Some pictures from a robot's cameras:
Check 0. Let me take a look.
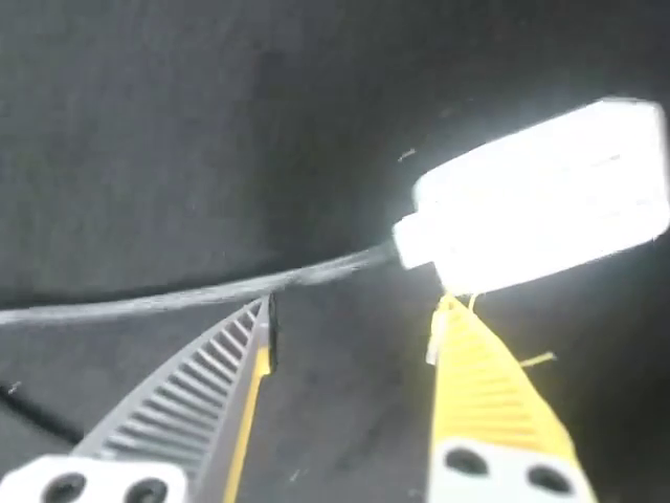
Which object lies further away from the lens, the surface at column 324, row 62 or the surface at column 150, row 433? the surface at column 324, row 62
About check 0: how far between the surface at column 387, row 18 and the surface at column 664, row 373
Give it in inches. 5.0 in
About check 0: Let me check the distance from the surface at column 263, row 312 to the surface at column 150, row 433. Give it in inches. 1.5 in
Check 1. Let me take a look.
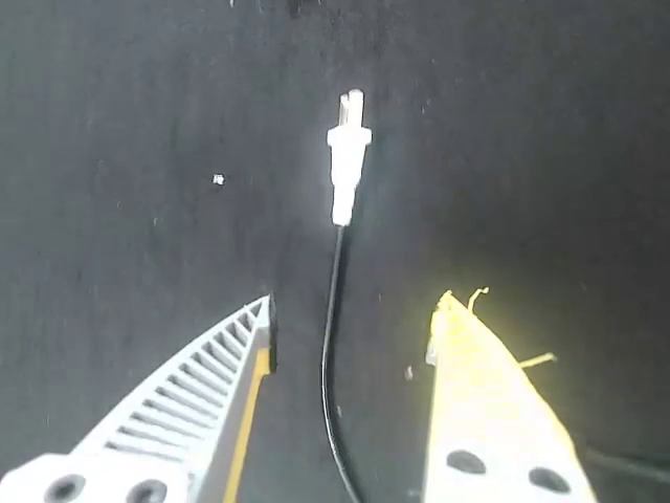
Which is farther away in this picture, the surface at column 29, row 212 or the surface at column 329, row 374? the surface at column 29, row 212
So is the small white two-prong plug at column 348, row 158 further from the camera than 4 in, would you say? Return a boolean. true
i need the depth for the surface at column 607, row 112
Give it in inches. 7.3 in
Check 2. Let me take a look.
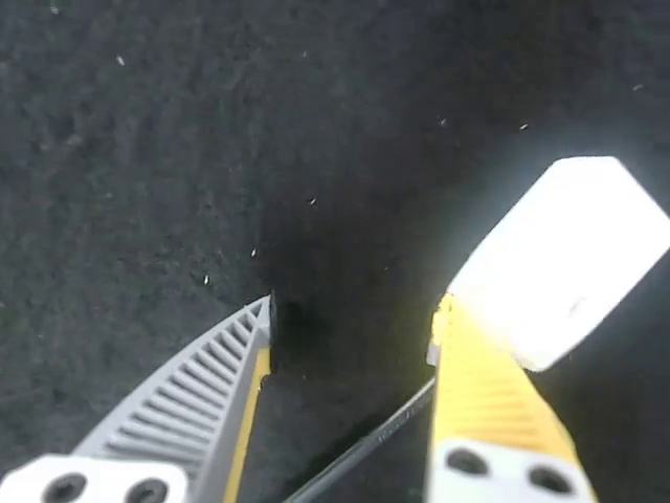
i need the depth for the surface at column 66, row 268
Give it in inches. 4.9 in
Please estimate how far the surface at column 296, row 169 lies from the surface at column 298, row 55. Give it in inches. 1.2 in
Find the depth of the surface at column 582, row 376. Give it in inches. 5.7 in
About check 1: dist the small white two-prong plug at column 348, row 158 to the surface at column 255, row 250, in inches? 2.4 in
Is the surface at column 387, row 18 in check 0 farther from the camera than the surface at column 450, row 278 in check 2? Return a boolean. false
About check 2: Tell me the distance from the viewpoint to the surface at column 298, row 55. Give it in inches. 5.1 in
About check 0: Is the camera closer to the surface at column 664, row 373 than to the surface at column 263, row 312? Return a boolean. false
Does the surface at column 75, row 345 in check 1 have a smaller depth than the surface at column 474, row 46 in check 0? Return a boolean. false
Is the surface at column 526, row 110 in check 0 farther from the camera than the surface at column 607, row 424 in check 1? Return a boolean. false
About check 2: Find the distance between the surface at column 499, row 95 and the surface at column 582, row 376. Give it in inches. 3.4 in
